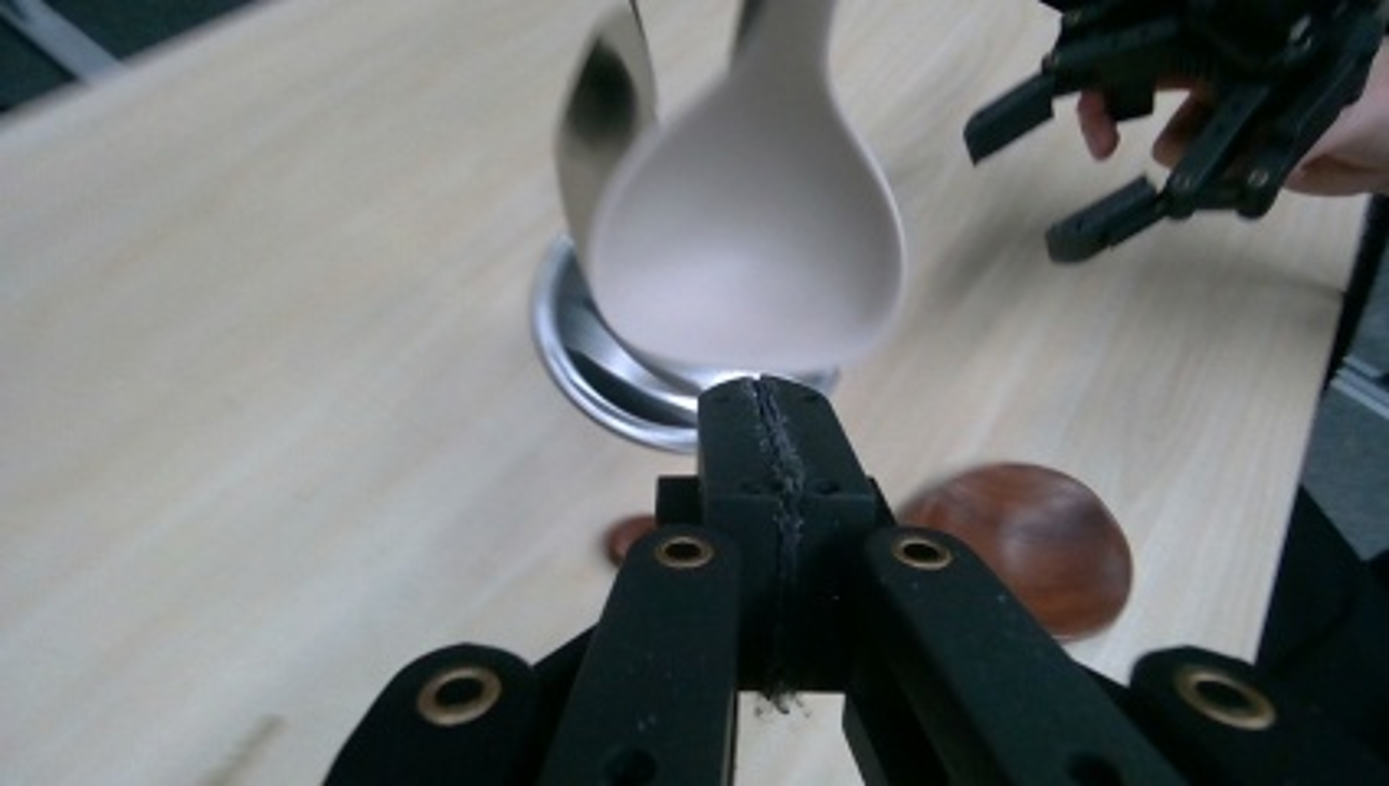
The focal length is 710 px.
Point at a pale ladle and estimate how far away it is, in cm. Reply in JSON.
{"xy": [745, 237], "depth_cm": 20.5}
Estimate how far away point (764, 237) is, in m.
0.20
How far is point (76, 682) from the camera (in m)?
0.23
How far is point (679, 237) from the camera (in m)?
0.20
